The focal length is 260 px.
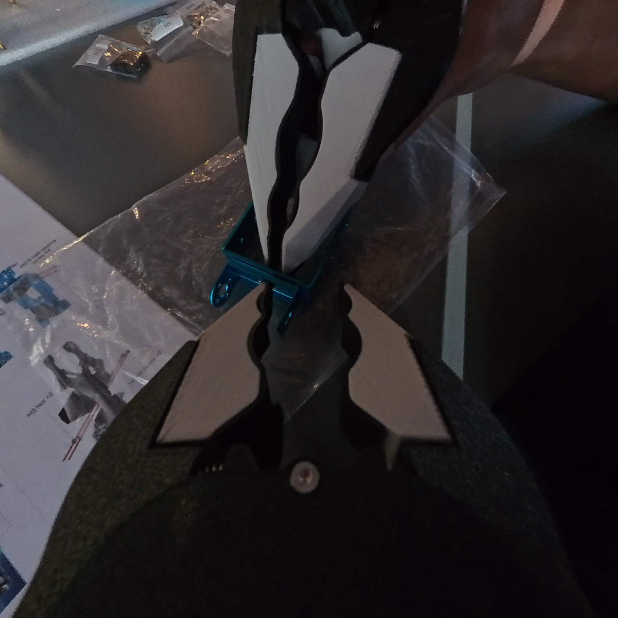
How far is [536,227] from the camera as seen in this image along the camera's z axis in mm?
181

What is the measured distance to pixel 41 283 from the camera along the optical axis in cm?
16.3

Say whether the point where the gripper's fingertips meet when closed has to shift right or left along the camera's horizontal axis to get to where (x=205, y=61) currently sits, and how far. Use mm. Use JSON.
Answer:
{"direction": "left", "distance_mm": 93}

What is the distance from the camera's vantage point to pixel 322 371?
0.486ft

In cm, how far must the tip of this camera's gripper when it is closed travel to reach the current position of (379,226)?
7.1

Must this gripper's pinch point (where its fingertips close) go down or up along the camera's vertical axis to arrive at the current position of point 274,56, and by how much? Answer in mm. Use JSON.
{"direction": "up", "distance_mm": 91}

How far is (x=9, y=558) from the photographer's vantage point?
119 millimetres

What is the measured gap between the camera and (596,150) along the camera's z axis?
20.4cm

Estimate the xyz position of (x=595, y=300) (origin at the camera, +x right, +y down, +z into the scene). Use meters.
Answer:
(0.181, -0.005, 0.163)

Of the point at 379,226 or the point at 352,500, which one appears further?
the point at 379,226

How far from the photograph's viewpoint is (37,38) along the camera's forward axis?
23.3 cm

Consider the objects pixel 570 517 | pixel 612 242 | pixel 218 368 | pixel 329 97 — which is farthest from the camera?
pixel 612 242

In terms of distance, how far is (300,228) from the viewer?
0.408 feet

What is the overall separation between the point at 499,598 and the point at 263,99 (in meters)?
0.163

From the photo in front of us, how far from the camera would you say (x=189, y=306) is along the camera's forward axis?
0.523 feet

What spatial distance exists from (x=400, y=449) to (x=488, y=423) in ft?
0.079

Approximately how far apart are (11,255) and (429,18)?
254 mm

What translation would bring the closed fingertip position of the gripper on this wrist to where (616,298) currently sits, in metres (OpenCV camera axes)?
(0.195, 0.008, 0.011)

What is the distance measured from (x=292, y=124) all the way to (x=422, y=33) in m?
0.056

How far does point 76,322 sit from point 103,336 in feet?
0.066

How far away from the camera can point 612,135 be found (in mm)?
209

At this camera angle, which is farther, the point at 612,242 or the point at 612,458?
the point at 612,242

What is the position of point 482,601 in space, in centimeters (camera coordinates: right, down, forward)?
(2.5, 4.3, 3.8)

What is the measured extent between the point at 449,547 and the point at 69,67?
0.389 m

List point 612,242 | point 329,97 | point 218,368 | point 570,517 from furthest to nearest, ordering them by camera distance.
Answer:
point 612,242
point 570,517
point 329,97
point 218,368

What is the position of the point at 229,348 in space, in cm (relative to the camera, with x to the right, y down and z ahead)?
(-2.7, 1.3, 8.9)

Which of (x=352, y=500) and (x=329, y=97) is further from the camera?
(x=329, y=97)
